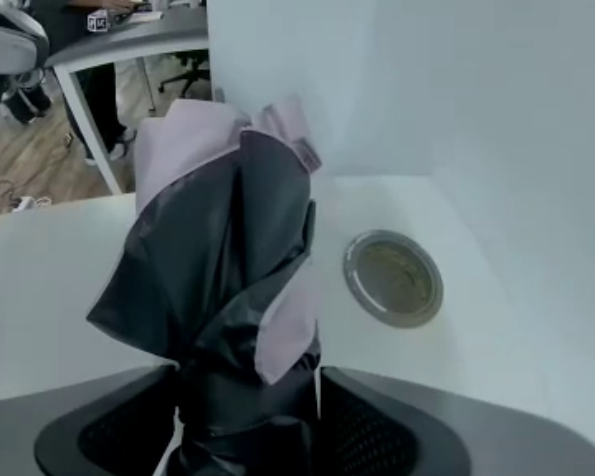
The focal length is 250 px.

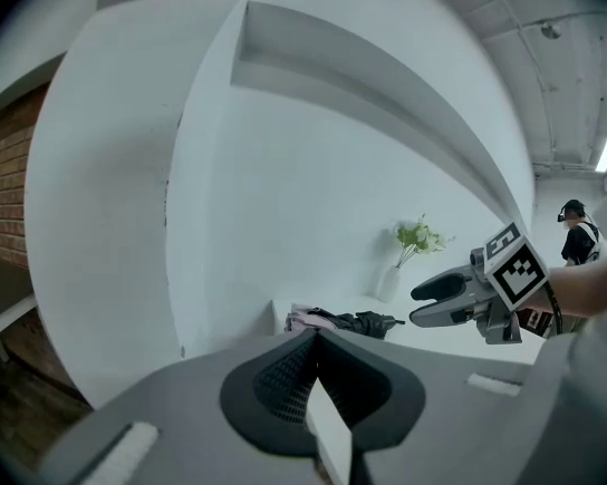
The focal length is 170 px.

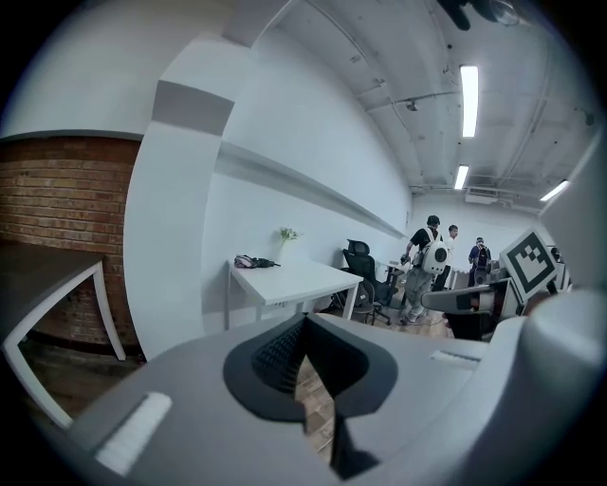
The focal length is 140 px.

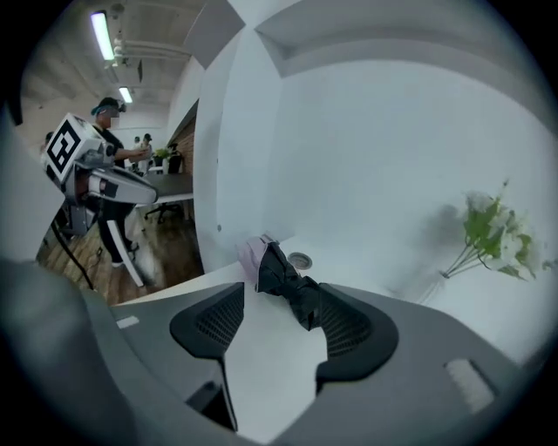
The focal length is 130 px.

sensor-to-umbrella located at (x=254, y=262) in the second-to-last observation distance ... 84.4 centimeters
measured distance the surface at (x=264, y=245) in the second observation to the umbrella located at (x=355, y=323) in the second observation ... 28.6 centimeters
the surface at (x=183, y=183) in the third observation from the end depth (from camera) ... 23.7 centimeters
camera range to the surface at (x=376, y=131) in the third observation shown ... 194.8 centimeters
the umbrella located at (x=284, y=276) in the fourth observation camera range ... 22.1 centimeters
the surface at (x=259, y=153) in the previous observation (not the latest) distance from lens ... 82.0 centimeters
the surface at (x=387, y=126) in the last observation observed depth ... 20.3 centimeters
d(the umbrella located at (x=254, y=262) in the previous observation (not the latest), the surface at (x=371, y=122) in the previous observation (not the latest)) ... 272.8 centimeters
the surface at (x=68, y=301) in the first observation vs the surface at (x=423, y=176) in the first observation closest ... the surface at (x=68, y=301) in the first observation
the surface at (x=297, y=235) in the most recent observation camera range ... 43.5 centimeters
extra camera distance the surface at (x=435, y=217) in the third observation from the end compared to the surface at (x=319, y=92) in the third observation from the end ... 22.6 centimeters
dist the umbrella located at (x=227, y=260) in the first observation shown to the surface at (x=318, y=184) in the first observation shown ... 12.4 centimeters
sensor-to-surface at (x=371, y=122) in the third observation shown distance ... 183.3 centimeters
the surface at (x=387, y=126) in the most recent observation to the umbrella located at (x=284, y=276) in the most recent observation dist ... 38.2 centimeters
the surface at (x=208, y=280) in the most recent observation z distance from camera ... 23.5 centimeters
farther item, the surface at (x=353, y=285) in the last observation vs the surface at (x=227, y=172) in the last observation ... the surface at (x=227, y=172) in the last observation
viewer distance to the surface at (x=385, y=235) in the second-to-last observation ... 292.6 centimeters
